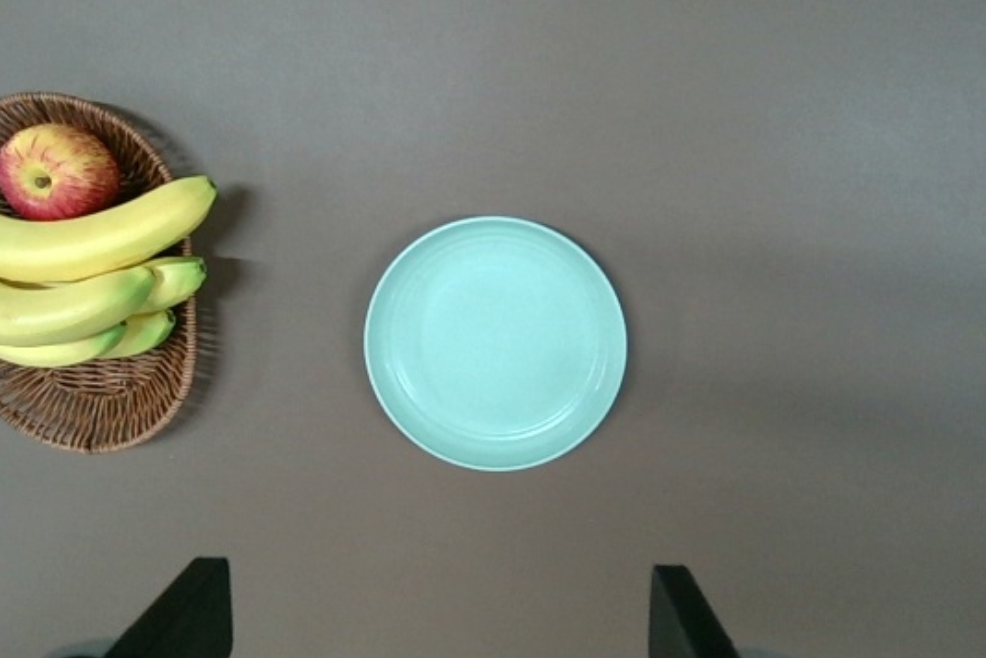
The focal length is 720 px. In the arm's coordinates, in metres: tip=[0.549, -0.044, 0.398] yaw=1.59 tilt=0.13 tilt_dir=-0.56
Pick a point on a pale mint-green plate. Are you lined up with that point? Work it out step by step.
Pale mint-green plate: at (493, 324)
Where the gripper would land: (510, 310)
Gap right in the picture ≈ -0.014 m
Gap up in the picture ≈ -0.011 m
Picture right, in the arm's axes = (cos(yaw), sin(yaw)) = (cos(1.59), sin(1.59)) = (-0.019, 1.000)
Picture up, in the arm's axes = (-sin(yaw), cos(yaw)) = (-1.000, -0.019)
Move = gap right × picture right + gap up × picture up = -0.014 × (-0.019, 1.000) + (-0.011) × (-1.000, -0.019) = (0.011, -0.014) m
Goal = tip + move = (0.549, -0.044) + (0.011, -0.014) = (0.560, -0.058) m
Distance to move = √(0.011² + (-0.014)²) = 0.018 m
Lined up (within 0.02 m)? 0.018 < 0.02, so yes
